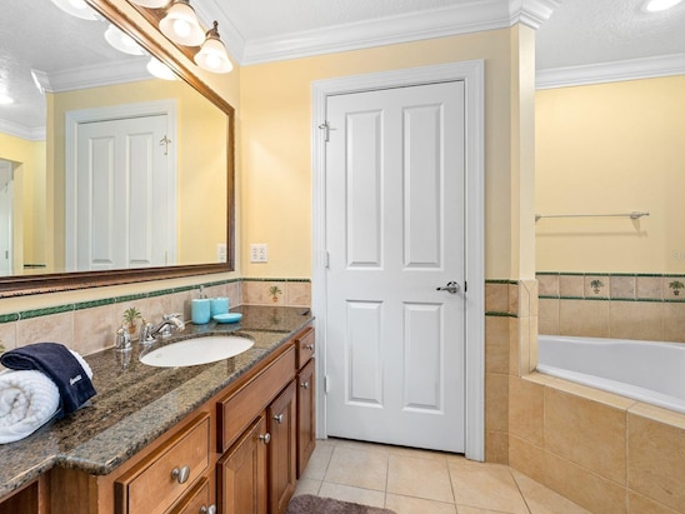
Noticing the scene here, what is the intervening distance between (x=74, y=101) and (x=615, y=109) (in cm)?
314

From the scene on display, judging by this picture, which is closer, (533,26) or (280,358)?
(280,358)

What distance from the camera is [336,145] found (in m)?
2.04

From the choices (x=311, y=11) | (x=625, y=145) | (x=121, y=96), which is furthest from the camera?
(x=625, y=145)

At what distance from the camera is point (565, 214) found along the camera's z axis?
8.46 feet

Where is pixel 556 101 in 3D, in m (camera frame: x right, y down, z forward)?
(1.52, -1.11, 2.58)

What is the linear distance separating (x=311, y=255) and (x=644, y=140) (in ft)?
7.83

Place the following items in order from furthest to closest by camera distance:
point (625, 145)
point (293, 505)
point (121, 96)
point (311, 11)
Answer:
point (625, 145)
point (311, 11)
point (293, 505)
point (121, 96)

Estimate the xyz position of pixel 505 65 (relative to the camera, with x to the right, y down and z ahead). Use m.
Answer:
(0.85, -1.01, 1.87)

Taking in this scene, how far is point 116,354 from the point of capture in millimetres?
1133

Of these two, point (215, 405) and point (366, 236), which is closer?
point (215, 405)

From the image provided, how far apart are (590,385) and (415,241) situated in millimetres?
1051

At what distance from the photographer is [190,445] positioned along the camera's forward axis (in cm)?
81

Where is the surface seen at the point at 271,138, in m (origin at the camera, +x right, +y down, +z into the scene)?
(-0.45, -0.74, 2.12)

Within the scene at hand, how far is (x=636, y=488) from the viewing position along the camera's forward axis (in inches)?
58.2

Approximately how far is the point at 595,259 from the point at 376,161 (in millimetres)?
1754

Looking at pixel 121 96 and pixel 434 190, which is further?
pixel 434 190

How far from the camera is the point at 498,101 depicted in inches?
74.0

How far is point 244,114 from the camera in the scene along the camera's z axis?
2.15m

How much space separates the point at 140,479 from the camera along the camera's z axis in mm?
644

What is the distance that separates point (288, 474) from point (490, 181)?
67.3 inches

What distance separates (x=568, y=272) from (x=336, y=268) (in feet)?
5.63

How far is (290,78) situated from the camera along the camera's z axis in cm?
210
